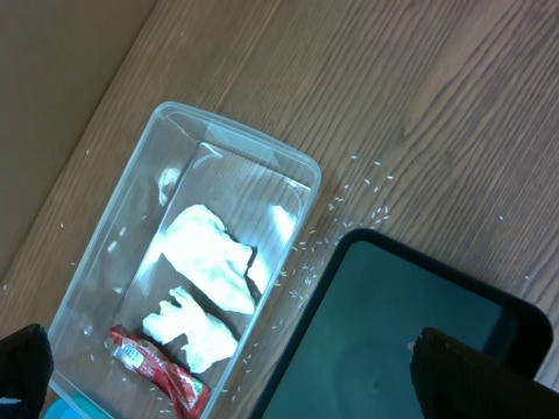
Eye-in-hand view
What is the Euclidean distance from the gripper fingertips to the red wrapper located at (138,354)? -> Approximately 0.385 m.
